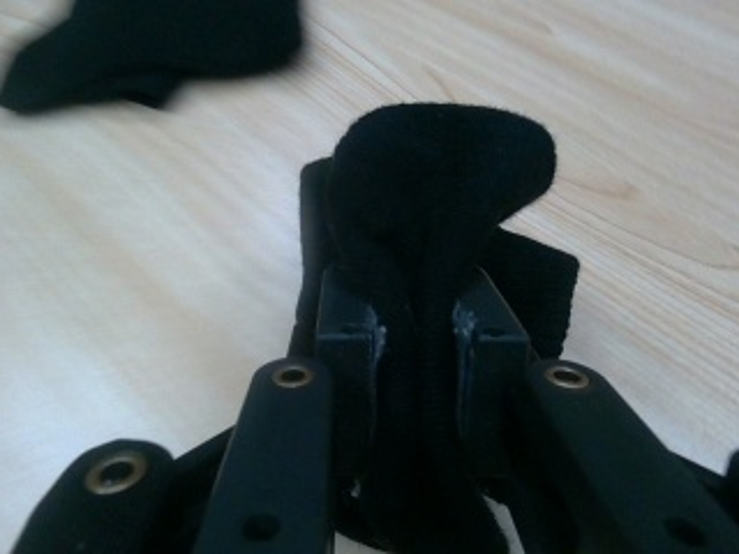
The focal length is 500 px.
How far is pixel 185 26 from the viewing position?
0.203 meters

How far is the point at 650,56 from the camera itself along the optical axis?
22.0 centimetres

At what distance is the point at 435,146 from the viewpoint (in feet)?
0.302

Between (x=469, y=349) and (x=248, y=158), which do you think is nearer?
(x=469, y=349)

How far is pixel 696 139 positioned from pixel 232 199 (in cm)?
17.8

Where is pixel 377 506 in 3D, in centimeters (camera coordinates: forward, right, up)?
(8.1, 0.1, -3.7)

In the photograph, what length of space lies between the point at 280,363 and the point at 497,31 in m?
0.210

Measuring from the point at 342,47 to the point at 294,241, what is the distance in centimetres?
10.4

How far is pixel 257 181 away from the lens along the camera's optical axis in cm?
18.7

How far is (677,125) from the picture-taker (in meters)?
0.200

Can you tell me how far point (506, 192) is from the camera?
92 mm

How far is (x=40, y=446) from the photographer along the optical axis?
5.56 inches

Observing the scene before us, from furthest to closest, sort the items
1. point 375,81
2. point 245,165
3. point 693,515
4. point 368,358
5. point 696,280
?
point 375,81 > point 245,165 > point 696,280 > point 368,358 > point 693,515

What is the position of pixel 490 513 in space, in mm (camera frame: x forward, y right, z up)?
(80, 19, -37)

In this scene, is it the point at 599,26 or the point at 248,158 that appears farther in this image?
the point at 599,26

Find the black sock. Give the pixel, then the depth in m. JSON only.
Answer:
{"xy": [439, 174], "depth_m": 0.093}

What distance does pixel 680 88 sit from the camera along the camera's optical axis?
210 millimetres

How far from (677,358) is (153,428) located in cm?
15.7
